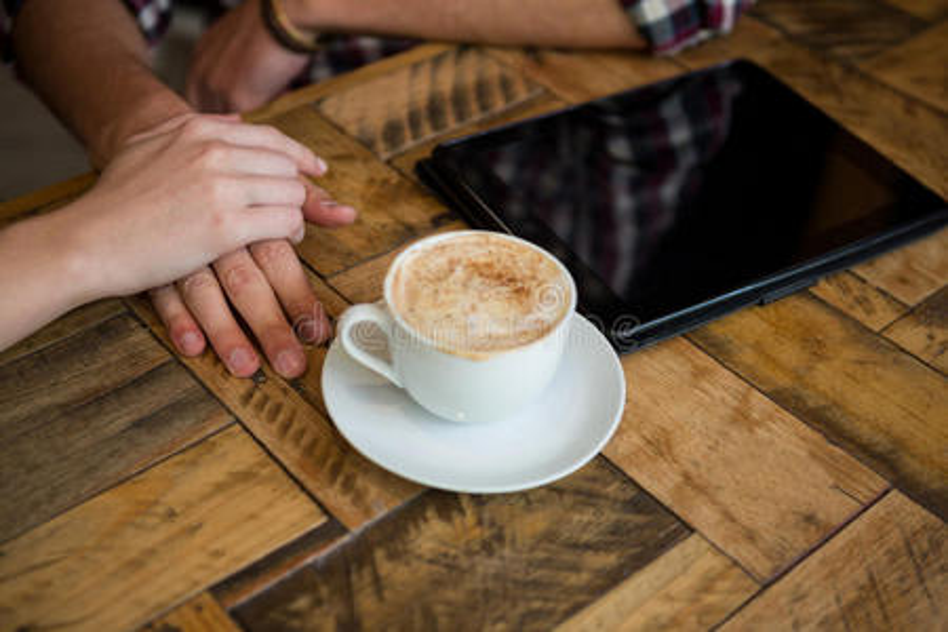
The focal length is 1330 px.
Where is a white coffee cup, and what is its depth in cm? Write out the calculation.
Position in the image: (460, 367)
Opposite edges: (340, 338), (559, 363)
Size in the image = sqrt((559 - 340)**2 + (363 - 338)**2) = 220 px
Real size ~ 10.6 cm
Depth = focal length * real size / size in the image = 1330 * 10.6 / 220 = 64.1 cm
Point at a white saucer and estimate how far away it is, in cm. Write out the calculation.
Position in the image: (483, 443)
Opposite edges: (340, 430), (620, 416)
Size in the image = sqrt((620 - 340)**2 + (430 - 416)**2) = 280 px
Real size ~ 13.9 cm
Depth = focal length * real size / size in the image = 1330 * 13.9 / 280 = 66.0 cm
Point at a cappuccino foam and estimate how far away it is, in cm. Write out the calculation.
Position in the image: (479, 293)
Opposite edges: (390, 289), (571, 298)
Size in the image = sqrt((571 - 390)**2 + (298 - 289)**2) = 181 px
Real size ~ 9.0 cm
Depth = focal length * real size / size in the image = 1330 * 9.0 / 181 = 66.1 cm
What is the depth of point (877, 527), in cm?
65.3
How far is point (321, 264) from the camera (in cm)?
78.0
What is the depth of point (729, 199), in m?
0.810
